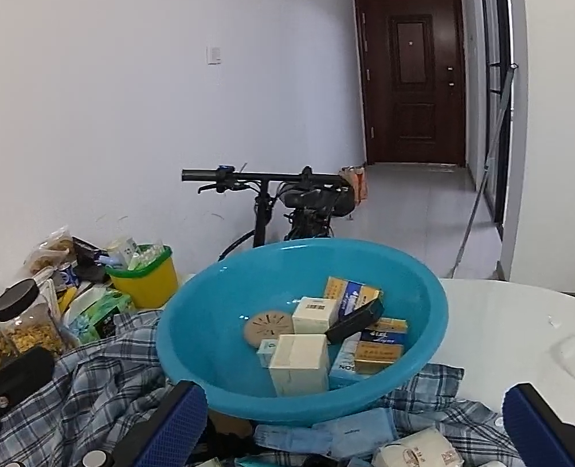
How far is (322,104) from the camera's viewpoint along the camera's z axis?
8.736 ft

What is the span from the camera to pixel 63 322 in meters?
0.513

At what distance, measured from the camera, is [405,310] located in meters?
0.433

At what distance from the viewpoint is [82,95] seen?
807 millimetres

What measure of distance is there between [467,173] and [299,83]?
238.2cm

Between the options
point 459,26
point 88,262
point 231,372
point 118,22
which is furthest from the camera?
point 459,26

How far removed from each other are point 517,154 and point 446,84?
2.568 meters

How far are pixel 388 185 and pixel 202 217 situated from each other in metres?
2.508

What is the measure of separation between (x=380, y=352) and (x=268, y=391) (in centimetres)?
14.7

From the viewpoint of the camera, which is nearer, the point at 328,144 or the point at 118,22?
the point at 118,22

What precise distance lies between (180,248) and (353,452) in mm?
1084

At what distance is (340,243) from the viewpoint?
0.544 m

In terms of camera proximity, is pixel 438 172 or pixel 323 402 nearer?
pixel 323 402

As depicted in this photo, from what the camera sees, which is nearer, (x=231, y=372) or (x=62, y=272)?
(x=231, y=372)

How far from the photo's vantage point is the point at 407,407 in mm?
336

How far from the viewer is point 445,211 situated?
2684 mm

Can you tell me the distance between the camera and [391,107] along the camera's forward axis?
3.847 m

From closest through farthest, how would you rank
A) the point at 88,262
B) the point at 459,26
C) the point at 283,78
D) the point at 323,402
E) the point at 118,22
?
the point at 323,402 < the point at 88,262 < the point at 118,22 < the point at 283,78 < the point at 459,26

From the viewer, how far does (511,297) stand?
1.577 ft

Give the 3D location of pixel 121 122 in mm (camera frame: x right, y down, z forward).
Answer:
(-516, -346, 960)

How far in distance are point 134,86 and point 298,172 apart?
141.1 centimetres

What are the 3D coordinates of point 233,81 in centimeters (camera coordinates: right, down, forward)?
(-26.8, -69.9, 151.2)

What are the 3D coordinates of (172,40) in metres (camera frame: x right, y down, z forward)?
(-0.445, -0.708, 1.105)
